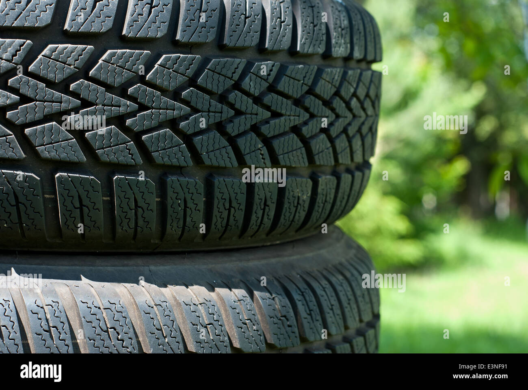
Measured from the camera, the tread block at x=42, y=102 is 0.57 meters away.
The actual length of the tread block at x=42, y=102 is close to 0.05 meters.
